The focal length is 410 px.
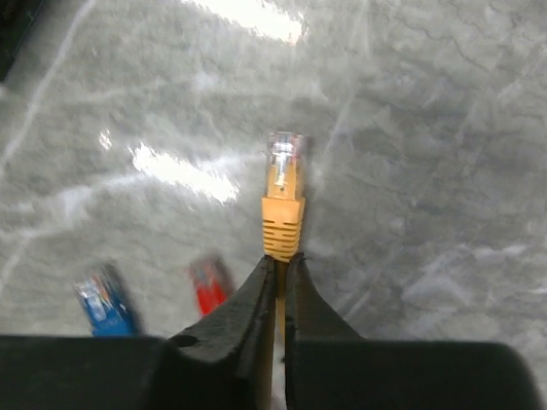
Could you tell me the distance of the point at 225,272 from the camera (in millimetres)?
154

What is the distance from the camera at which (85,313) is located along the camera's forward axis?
0.165 meters

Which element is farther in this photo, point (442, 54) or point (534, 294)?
point (534, 294)

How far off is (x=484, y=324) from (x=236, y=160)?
0.368 feet

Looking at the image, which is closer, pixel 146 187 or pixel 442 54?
pixel 442 54

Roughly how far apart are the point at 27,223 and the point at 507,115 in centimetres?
17.4

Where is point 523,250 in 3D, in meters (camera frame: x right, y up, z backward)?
(0.090, -0.016, -0.140)

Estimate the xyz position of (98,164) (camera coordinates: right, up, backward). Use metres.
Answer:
(-0.061, 0.014, -0.146)

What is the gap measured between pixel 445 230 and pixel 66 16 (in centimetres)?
14.4

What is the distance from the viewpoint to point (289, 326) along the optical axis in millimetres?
86

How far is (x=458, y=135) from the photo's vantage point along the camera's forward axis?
0.429ft

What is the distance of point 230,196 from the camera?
0.474ft

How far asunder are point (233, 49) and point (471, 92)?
77mm

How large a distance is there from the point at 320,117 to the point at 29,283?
5.12 inches

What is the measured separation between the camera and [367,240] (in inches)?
5.68

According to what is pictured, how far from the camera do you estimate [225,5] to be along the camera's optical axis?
0.127m

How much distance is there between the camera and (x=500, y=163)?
0.433 feet

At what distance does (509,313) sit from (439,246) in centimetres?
4.1

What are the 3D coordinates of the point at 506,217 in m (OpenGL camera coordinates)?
(0.082, -0.004, -0.137)

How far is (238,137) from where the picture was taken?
0.453 ft
